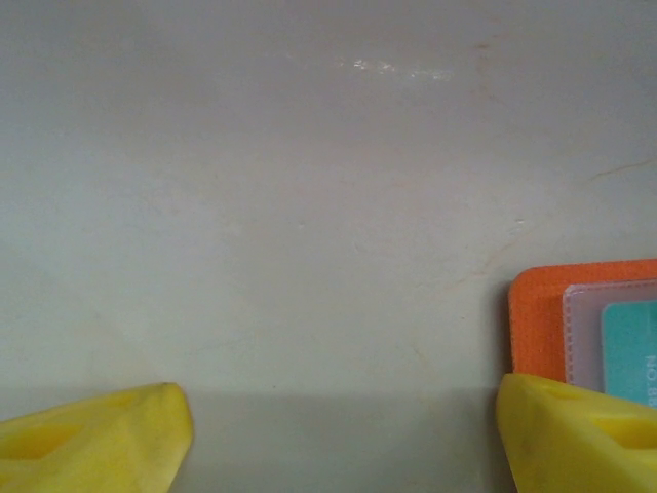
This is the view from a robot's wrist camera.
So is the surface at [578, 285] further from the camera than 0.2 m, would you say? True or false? False
